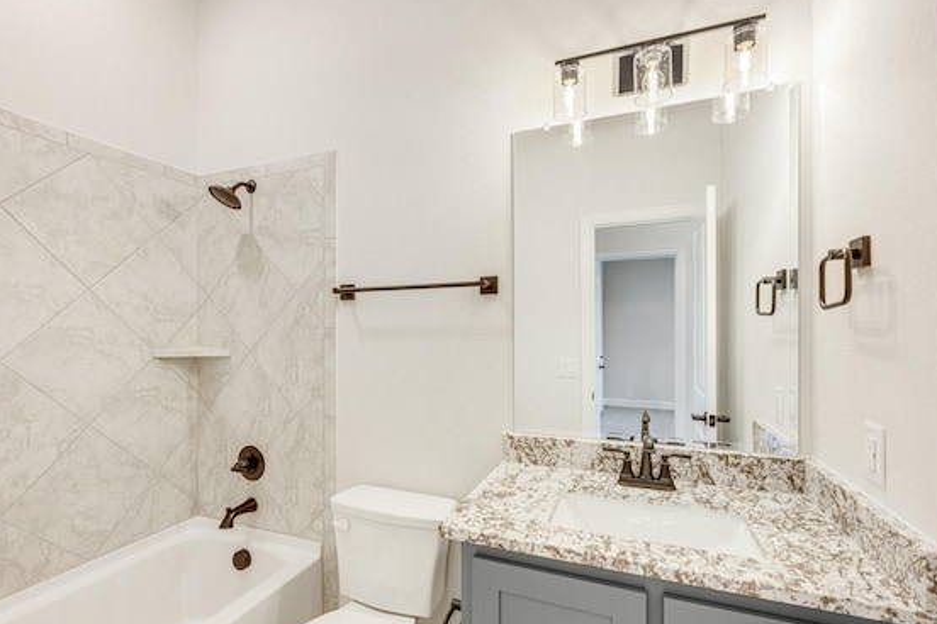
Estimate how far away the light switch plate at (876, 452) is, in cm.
93.8
